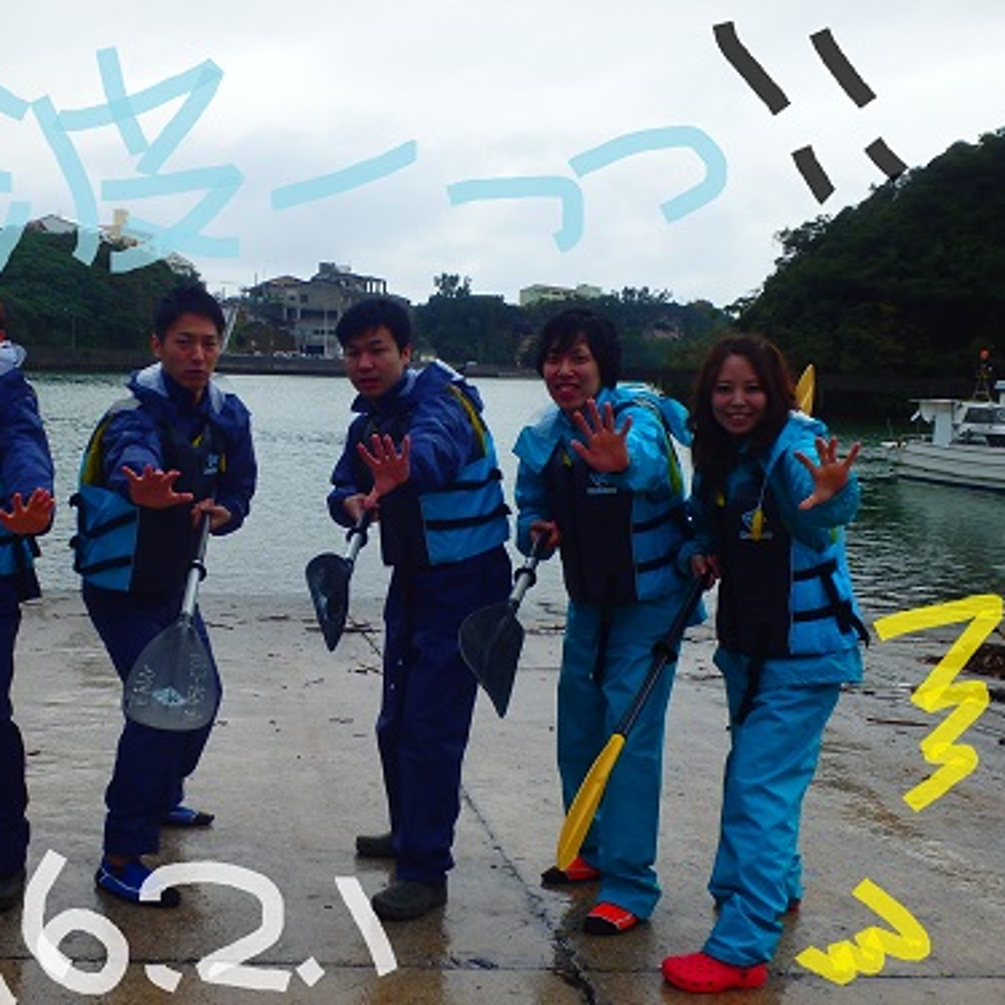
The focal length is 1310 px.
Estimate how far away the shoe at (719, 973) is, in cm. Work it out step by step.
Opposite edges: (661, 973), (768, 973)
Real size across the view ≈ 25.9 cm
Size in the image = 768 - 661 = 107 px
Distance from the camera = focal length * real size / size in the image = 1310 * 25.9 / 107 = 317.1 cm
